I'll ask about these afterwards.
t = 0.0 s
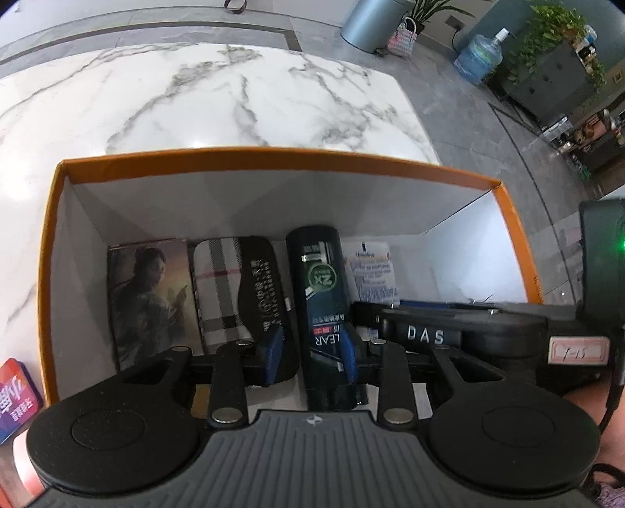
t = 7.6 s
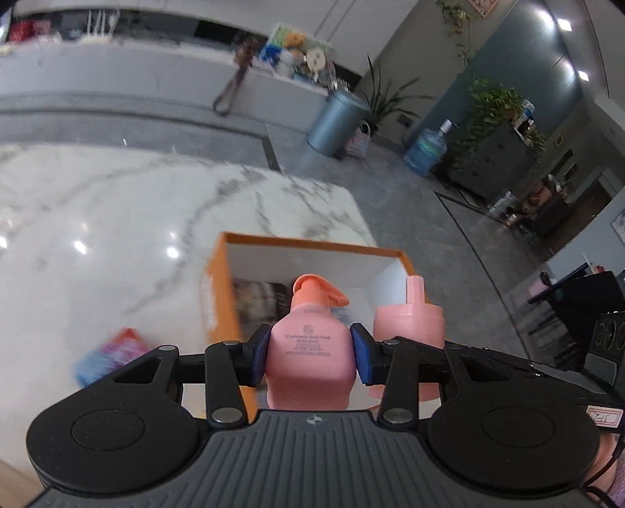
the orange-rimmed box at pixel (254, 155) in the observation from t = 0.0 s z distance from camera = 123 mm.
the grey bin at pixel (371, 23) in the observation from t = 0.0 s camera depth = 1083 mm.
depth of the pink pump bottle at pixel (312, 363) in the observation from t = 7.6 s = 123 mm.
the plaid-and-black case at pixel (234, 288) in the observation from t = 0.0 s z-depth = 190 mm.
